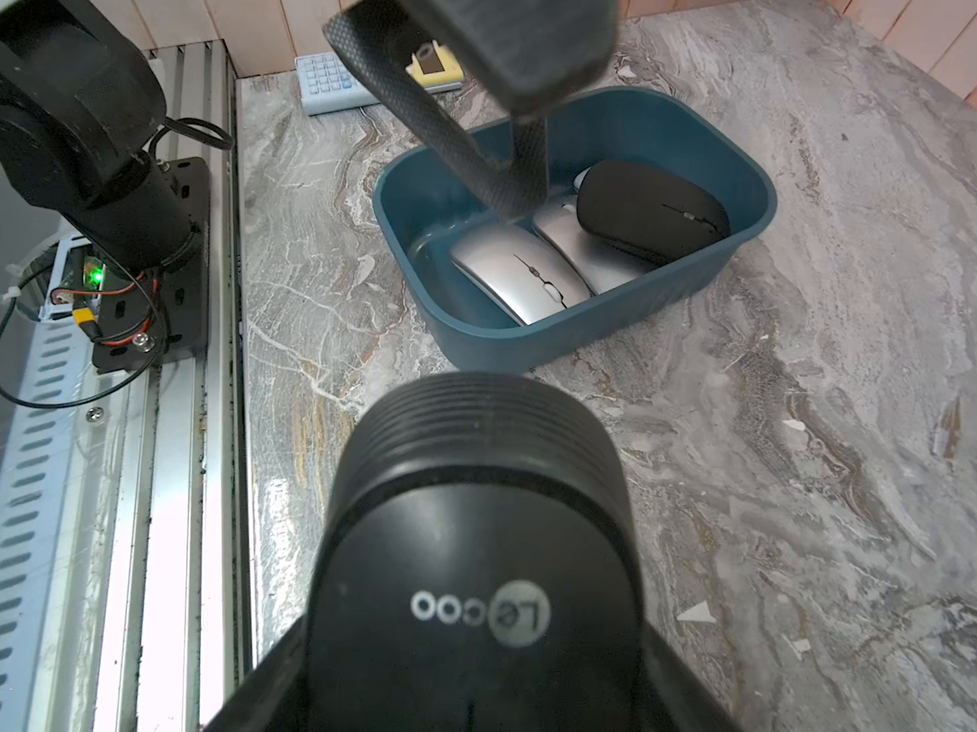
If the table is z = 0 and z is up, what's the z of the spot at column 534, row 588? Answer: 181 mm
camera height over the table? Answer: 253 mm
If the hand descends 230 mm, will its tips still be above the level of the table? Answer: no
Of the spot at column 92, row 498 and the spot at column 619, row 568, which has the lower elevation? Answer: the spot at column 92, row 498
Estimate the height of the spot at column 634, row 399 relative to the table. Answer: 0 mm
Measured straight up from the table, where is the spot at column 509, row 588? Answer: 181 mm
